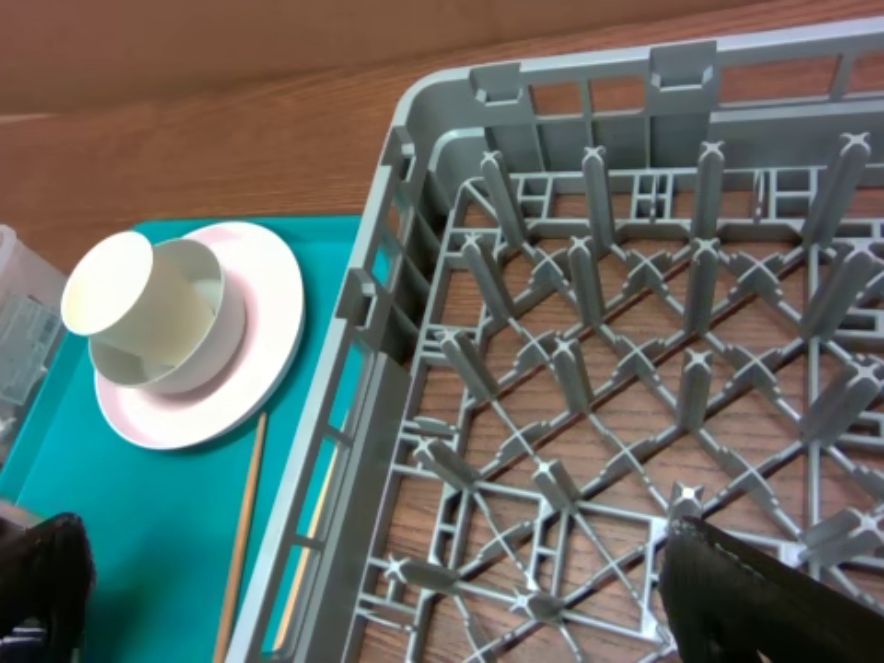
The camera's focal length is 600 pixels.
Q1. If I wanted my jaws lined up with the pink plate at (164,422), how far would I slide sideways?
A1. 6.1 inches left, roughly.

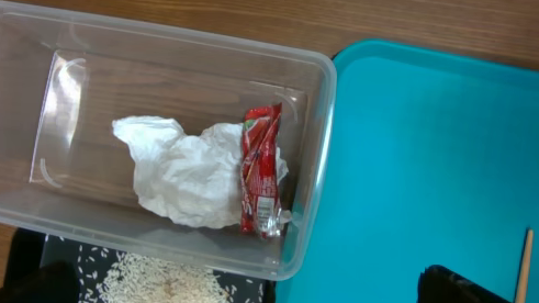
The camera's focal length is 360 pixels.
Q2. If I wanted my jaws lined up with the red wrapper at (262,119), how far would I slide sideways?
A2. 0.5 inches right, roughly.

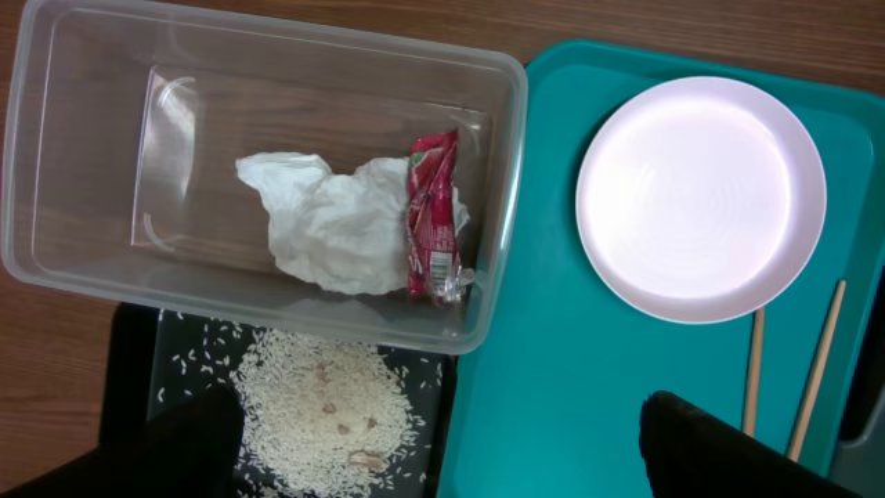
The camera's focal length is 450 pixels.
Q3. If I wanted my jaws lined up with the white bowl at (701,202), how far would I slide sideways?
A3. 8.1 inches right, roughly.

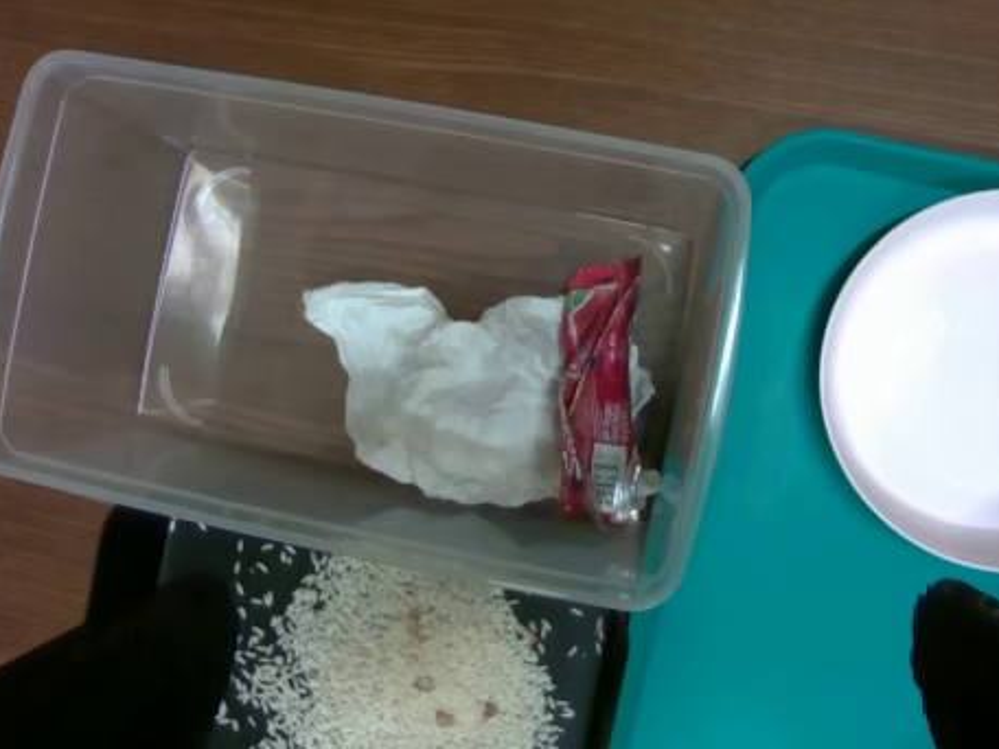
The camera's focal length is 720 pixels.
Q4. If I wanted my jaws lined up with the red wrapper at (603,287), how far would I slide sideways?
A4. 0.5 inches right, roughly.

